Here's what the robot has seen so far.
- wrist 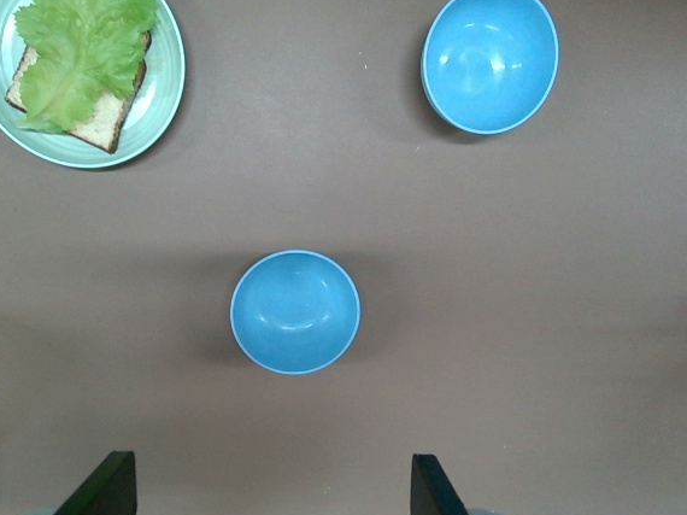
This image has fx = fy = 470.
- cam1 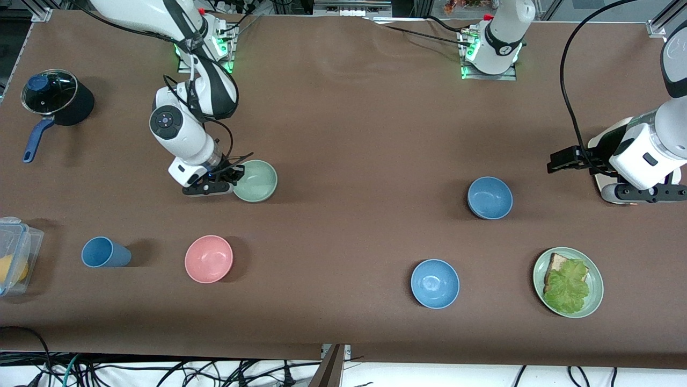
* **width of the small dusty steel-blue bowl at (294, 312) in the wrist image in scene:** 136mm
